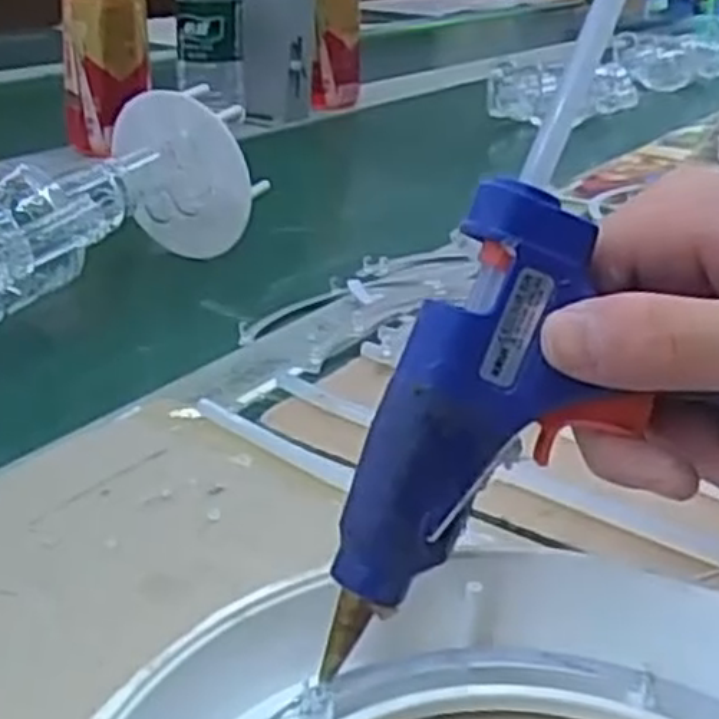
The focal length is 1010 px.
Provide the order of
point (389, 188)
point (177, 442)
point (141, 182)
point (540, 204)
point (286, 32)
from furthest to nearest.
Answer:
point (389, 188) → point (286, 32) → point (141, 182) → point (177, 442) → point (540, 204)

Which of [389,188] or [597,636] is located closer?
[597,636]

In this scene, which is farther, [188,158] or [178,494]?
[188,158]

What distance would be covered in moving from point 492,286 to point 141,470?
0.599ft

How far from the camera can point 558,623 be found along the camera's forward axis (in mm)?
289

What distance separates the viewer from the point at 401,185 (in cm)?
124.0

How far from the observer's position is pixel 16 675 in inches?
11.06

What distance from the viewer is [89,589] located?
0.32 m

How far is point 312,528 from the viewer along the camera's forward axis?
357mm

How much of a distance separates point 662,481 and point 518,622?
61 mm

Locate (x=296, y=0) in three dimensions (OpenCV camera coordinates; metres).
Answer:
(-0.064, -0.367, 1.016)

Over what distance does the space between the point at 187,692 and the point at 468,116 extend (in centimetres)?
108.4

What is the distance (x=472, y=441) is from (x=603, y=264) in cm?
5.6

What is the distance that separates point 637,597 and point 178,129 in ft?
1.35

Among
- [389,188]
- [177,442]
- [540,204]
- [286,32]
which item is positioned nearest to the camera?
[540,204]

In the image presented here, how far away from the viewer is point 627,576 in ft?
0.95

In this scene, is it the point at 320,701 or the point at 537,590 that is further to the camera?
the point at 537,590

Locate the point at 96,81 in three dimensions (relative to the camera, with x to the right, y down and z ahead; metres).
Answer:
(-0.214, -0.227, 0.805)

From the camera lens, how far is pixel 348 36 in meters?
1.08

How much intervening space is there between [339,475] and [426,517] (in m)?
0.14

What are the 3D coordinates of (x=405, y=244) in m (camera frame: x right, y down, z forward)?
(0.058, -0.146, 1.285)

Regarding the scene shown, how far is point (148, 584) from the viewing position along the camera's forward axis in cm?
32.4

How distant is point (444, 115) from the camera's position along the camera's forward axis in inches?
48.12
